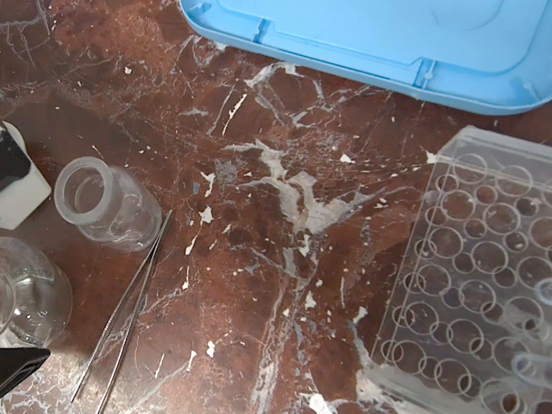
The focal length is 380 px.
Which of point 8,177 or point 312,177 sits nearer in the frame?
point 8,177

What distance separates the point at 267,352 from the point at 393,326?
0.237 feet

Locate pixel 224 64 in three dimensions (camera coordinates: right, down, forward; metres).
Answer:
(-0.039, -0.097, 0.282)

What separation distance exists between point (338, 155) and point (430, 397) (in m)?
0.136

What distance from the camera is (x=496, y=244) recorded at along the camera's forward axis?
253 mm

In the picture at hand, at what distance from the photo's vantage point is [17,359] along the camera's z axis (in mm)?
166

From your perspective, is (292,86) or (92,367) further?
(292,86)

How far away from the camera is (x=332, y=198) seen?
10.34 inches

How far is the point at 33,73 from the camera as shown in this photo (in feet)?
0.927

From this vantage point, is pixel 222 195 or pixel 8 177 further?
pixel 222 195

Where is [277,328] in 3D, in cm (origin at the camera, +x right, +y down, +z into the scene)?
(-0.2, 7.0, 24.6)

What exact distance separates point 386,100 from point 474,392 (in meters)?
0.162

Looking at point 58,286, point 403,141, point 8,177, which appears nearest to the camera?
point 8,177

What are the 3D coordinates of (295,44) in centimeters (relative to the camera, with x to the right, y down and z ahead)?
(1.0, -10.4, 27.8)

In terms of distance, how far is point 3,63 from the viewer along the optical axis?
28.5 centimetres

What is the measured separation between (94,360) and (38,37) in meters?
0.256

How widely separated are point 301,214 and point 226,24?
13.9 centimetres

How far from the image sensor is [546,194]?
252 mm

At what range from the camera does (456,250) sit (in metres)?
0.253

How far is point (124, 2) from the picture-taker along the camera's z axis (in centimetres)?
29.3

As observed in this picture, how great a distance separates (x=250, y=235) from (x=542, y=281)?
15.3 cm

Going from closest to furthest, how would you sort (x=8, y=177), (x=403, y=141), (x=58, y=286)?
1. (x=8, y=177)
2. (x=58, y=286)
3. (x=403, y=141)

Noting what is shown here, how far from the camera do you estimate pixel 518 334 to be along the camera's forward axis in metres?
0.246
